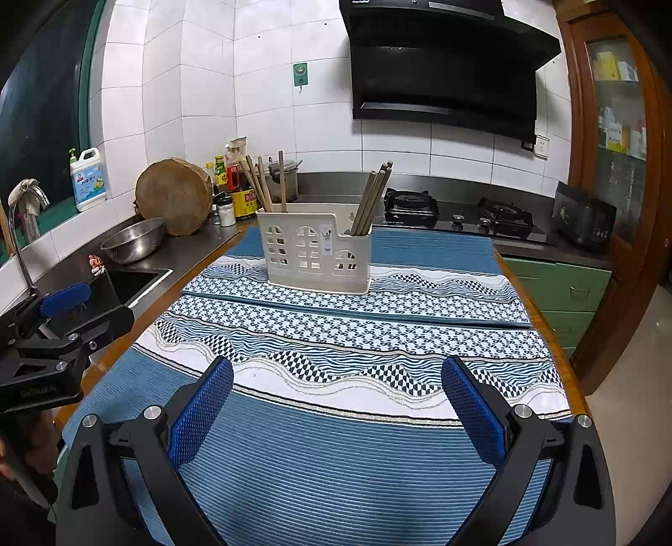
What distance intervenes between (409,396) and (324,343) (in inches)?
5.47

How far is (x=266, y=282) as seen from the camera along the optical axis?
494mm

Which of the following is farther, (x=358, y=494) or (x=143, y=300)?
(x=143, y=300)

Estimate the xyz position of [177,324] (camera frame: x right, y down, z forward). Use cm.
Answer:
(-27.6, 6.9, 39.1)

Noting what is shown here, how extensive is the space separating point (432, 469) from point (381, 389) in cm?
11.6

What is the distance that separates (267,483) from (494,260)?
0.61 meters

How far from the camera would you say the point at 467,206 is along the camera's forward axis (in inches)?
42.21

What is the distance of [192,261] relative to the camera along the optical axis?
0.65 m

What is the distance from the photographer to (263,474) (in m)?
0.20

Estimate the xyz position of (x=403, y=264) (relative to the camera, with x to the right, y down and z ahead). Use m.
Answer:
(0.145, -0.044, 0.532)

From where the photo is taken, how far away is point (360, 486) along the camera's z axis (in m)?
0.19

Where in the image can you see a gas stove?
(454, 210)

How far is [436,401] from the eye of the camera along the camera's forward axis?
26.1cm

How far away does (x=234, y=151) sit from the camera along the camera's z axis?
84.3 centimetres

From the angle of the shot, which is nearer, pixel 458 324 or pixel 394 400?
pixel 394 400

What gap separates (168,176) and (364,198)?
804mm

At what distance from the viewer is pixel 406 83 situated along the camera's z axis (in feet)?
2.74

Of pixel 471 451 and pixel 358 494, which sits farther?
pixel 471 451
